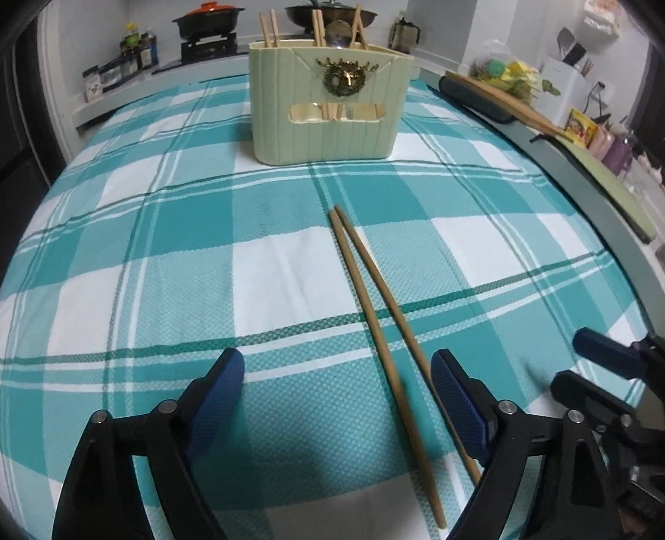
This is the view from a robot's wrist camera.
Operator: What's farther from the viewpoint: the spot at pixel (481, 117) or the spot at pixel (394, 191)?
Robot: spot at pixel (481, 117)
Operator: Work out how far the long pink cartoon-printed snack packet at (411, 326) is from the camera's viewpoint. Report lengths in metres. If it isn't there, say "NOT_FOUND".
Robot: NOT_FOUND
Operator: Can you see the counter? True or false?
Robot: true
